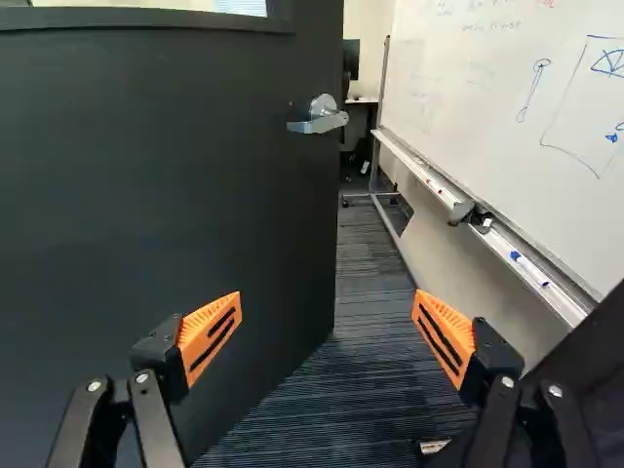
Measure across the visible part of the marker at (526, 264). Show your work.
Real size ≈ 11.5 cm
Opposite edges: (512, 251), (547, 284)
Size in the image = √((547 − 512)² + (284 − 251)²) = 48 px
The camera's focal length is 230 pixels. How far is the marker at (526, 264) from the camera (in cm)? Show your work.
Depth = focal length × real size / size in the image = 230 × 11.5 / 48 = 55.1 cm
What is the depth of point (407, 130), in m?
1.33
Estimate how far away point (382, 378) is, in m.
1.00
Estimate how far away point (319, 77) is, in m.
0.51
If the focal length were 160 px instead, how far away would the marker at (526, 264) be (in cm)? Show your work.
Depth = focal length × real size / size in the image = 160 × 11.5 / 48 = 38.3 cm
